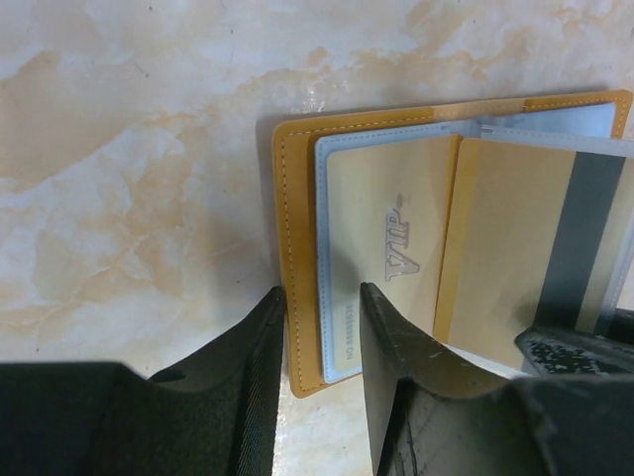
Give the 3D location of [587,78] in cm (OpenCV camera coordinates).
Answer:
(11.3, -6.6, 17.5)

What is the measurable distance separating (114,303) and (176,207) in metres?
0.04

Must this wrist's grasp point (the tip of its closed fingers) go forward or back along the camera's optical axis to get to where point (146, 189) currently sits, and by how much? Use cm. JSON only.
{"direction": "back", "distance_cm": 2.7}

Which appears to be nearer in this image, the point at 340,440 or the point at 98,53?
the point at 98,53

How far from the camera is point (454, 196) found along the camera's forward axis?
0.523 ft

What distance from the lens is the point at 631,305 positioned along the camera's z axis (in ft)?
0.85

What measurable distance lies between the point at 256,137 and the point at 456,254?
0.293 feet

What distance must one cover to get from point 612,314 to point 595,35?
11.1 cm

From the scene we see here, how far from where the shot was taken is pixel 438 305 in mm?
174

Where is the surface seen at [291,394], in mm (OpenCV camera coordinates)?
(-10, 63, 173)

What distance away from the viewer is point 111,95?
0.11m

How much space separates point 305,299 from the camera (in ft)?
0.49

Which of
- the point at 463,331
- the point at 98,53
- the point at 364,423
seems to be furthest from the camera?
the point at 364,423

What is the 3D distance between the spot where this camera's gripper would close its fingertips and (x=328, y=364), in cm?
3.0

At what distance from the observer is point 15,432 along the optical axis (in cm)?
3.1

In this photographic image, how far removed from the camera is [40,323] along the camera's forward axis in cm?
12.4

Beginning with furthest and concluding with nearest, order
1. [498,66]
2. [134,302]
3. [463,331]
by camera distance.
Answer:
[463,331]
[498,66]
[134,302]

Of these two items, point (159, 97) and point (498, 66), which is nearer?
point (159, 97)

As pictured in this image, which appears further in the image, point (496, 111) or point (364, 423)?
point (364, 423)

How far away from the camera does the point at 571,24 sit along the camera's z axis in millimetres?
161

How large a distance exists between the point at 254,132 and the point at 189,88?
2.2 centimetres

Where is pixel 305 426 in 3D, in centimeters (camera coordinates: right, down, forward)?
(-0.5, 8.1, 18.3)

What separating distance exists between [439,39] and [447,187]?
0.05m

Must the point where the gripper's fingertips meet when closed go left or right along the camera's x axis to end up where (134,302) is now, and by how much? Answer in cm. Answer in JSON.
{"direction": "left", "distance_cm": 5.9}

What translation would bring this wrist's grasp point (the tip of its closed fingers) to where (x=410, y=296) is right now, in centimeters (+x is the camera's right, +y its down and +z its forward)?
(3.4, 0.3, 1.6)

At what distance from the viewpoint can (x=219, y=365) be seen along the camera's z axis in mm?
80

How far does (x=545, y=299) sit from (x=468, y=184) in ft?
0.16
